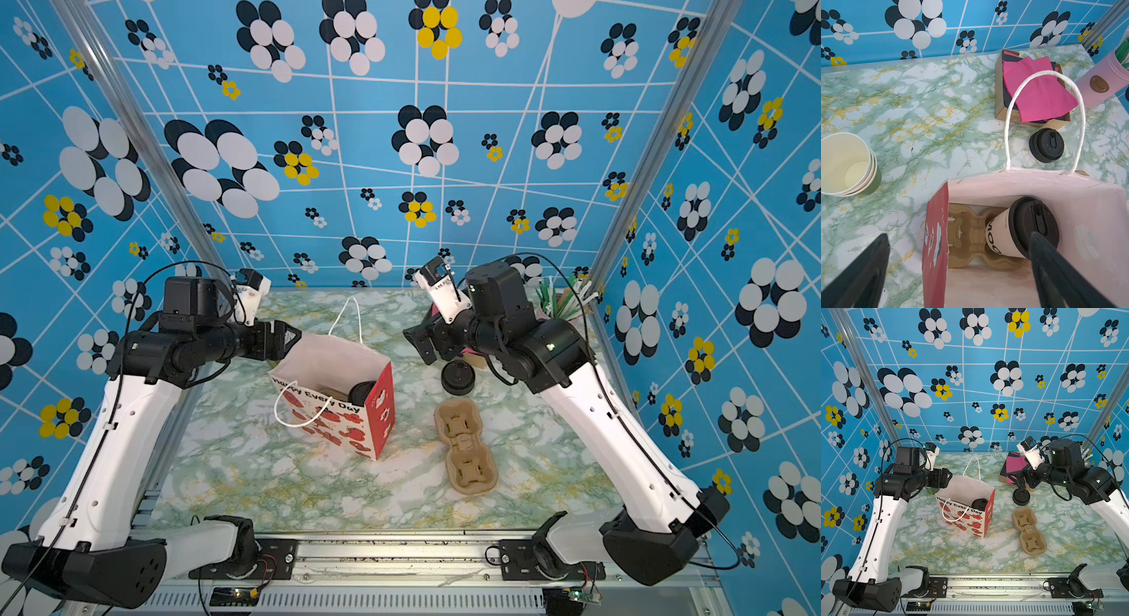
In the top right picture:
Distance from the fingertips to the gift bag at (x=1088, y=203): 8.7 in.
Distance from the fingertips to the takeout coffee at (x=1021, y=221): 7.8 in.
